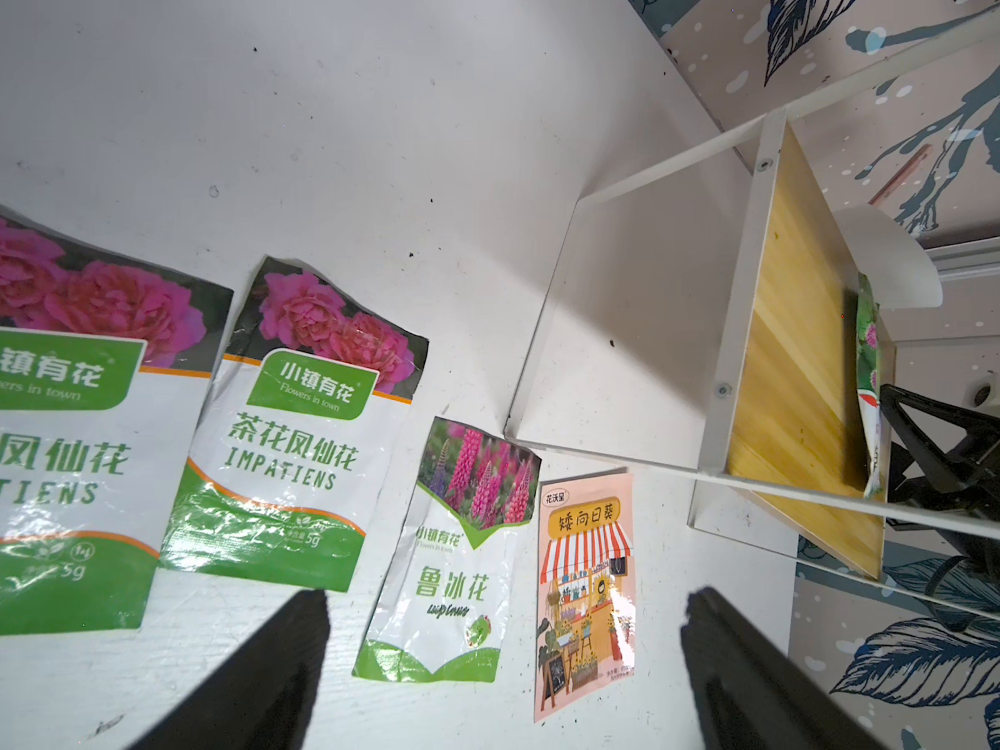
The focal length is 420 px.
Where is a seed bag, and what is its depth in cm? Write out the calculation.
Position in the image: (65, 355)
Edges: (72, 241), (72, 630)
Apparent span = 630 - 241 = 389 px
Physical span: about 15.1 cm
Distance from the camera = focal length * physical span / apparent span = 420 * 15.1 / 389 = 16.3 cm
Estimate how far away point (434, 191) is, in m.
0.284
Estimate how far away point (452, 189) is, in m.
0.292
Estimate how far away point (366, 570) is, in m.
0.250
